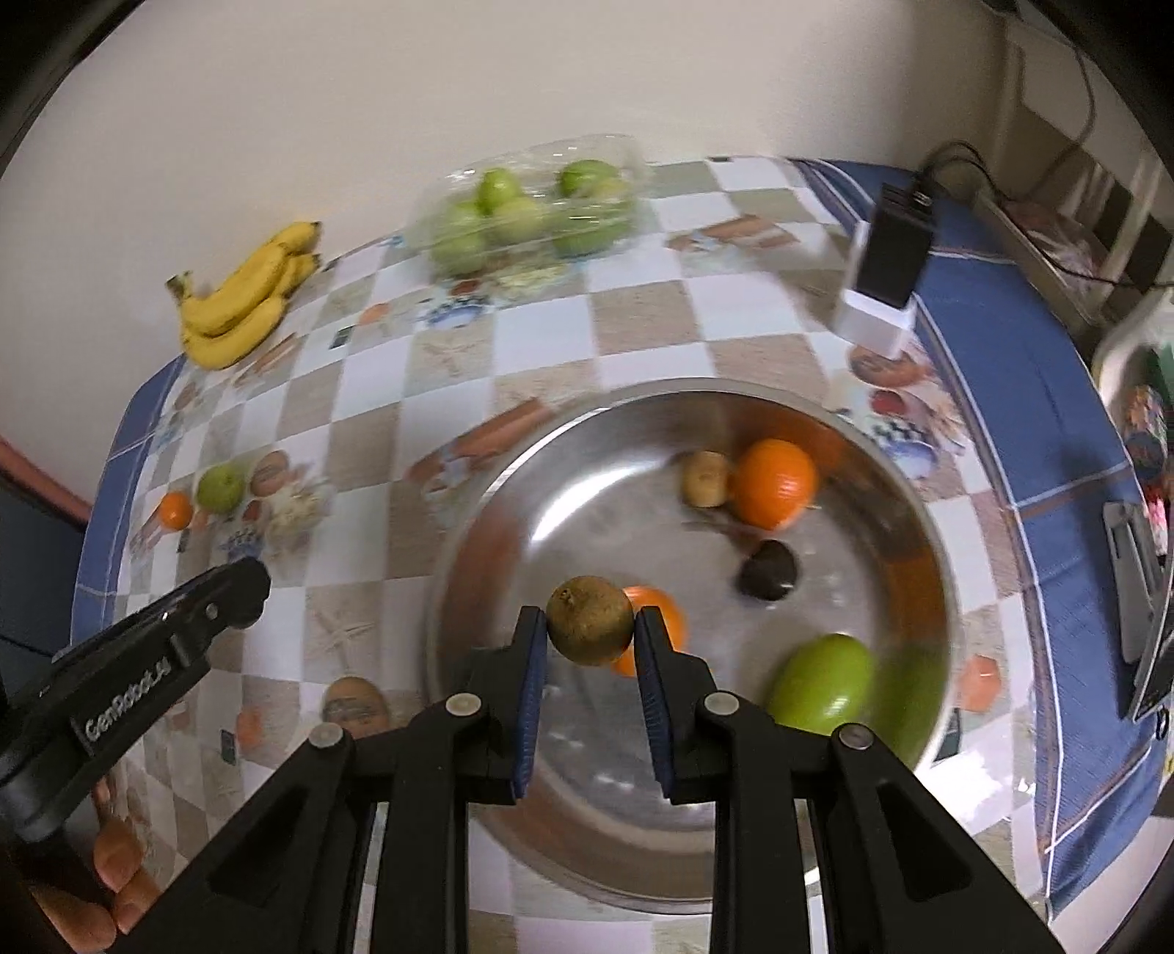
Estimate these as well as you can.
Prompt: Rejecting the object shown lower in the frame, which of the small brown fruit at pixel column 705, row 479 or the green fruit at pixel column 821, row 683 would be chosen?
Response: the small brown fruit

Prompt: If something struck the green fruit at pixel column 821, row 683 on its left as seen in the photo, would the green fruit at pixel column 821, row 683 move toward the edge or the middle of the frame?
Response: the edge

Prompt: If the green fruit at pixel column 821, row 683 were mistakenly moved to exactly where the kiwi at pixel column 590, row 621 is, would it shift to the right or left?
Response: left

